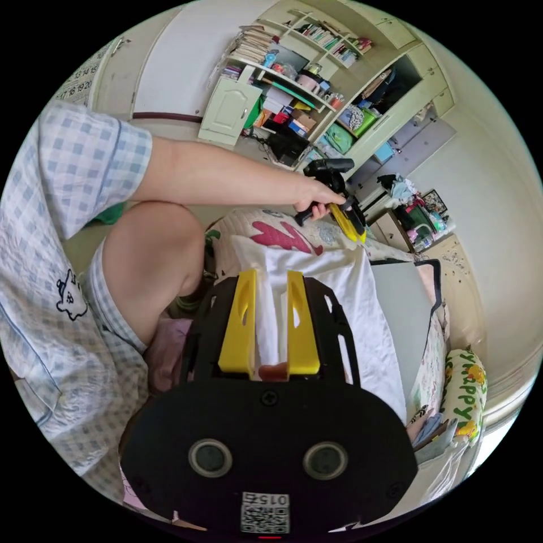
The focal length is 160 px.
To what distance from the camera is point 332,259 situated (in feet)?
1.03

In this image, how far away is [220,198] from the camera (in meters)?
0.20

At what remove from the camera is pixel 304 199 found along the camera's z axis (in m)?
0.26

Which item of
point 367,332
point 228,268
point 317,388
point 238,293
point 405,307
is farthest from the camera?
point 405,307

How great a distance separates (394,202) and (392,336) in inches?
76.33

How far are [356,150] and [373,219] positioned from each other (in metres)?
0.98

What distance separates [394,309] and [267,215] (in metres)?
0.47

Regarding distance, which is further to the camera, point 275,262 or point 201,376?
point 275,262

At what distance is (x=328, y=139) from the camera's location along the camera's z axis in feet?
4.88

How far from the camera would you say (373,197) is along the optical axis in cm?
169.1

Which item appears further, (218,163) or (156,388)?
(156,388)

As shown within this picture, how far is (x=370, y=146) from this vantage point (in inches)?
58.63

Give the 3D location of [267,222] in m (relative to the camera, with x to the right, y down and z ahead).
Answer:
(-0.008, -0.093, 0.270)

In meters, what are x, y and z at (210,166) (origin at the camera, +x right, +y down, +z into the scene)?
(-0.073, -0.130, 0.155)

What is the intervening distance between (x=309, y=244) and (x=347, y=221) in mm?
107

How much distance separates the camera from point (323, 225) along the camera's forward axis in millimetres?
386

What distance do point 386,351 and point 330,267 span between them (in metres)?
0.25

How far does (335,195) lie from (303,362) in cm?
30.7

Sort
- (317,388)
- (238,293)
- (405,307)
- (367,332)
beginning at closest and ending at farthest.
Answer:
(317,388) < (238,293) < (367,332) < (405,307)

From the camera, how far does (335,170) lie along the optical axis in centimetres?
29.8

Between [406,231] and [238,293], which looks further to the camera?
[406,231]

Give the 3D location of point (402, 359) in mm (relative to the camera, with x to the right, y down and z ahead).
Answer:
(382, 244, 332)

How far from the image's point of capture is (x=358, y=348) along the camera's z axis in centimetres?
25.8
